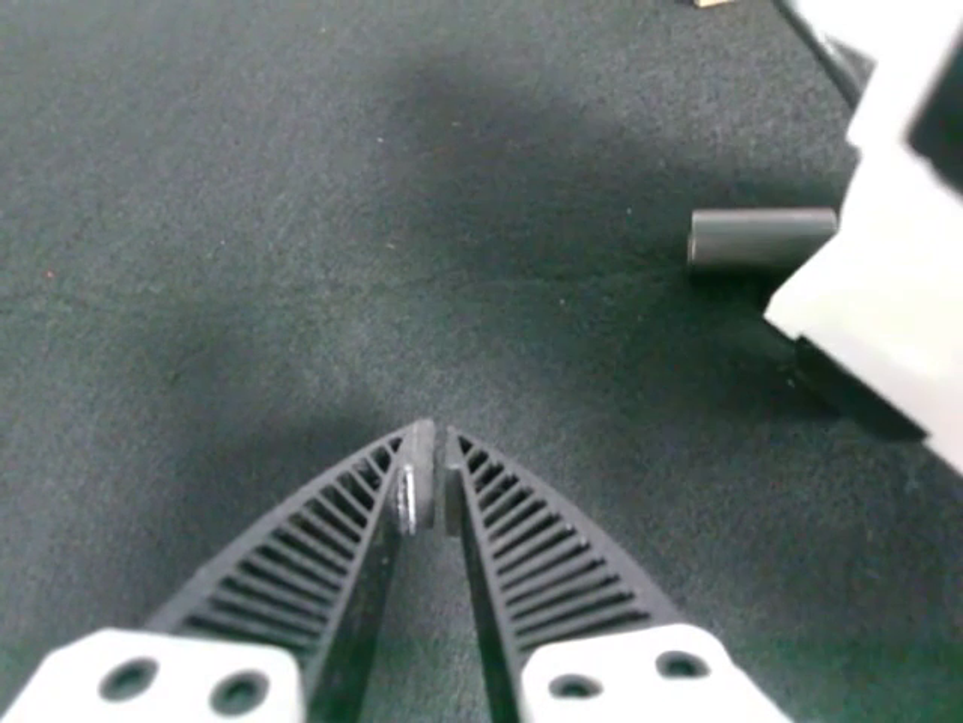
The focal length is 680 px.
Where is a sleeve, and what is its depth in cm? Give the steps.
Pixel: (759, 237)
Opposite edges: (762, 210), (762, 276)
Span in the image = 276 - 210 = 66 px
True span ≈ 1.7 cm
Depth = focal length * true span / span in the image = 680 * 1.7 / 66 = 17.5 cm
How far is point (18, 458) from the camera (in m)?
0.212
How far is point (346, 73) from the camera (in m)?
0.246
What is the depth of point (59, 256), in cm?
24.2
